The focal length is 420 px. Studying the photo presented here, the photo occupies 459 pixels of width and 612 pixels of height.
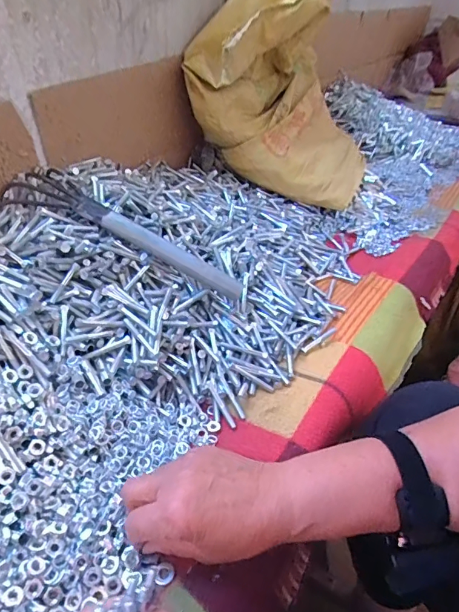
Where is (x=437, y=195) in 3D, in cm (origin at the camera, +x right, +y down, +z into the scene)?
(46.5, -24.6, 96.7)

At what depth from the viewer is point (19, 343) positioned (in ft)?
1.29

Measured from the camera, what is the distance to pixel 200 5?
0.78 metres

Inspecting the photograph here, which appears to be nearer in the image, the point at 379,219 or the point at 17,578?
the point at 17,578

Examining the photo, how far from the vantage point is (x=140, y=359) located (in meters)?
0.43

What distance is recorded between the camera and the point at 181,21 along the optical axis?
740 millimetres

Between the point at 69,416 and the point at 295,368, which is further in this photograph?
the point at 295,368

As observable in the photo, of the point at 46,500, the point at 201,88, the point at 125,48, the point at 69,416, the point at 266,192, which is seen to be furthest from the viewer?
the point at 266,192

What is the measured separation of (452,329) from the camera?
1076 mm

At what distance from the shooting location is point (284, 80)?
0.90 meters

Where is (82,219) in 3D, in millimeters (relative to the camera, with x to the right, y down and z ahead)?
(-175, -102, 500)

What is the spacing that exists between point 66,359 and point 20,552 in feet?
0.55

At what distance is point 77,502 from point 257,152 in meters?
0.66

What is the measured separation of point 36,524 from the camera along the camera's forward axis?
32.4 cm

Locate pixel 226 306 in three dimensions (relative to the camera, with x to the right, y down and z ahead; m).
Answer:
(-0.005, 0.001, 0.525)

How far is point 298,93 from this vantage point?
85.2 cm

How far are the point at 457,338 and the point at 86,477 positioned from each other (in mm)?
1017

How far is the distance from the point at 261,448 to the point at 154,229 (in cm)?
30.9

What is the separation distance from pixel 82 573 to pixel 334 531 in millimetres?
198

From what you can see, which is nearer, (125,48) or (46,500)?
(46,500)

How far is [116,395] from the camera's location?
0.42 meters

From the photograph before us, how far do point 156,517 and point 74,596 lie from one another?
0.10m

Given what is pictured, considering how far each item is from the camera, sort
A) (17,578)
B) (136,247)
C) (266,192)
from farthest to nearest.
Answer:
(266,192)
(136,247)
(17,578)
